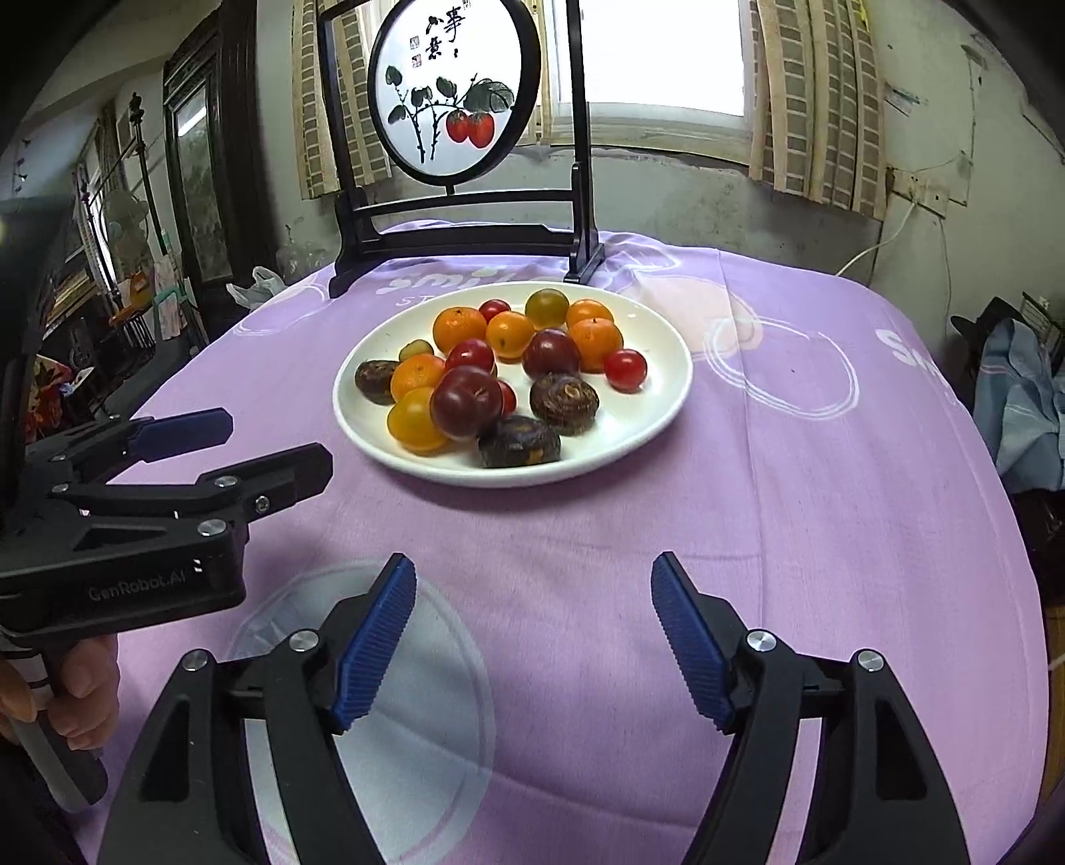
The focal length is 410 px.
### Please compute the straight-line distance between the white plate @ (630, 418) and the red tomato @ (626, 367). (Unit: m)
Roughly 0.039 m

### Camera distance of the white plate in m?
Roughly 0.259 m

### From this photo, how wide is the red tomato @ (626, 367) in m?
Roughly 0.030 m

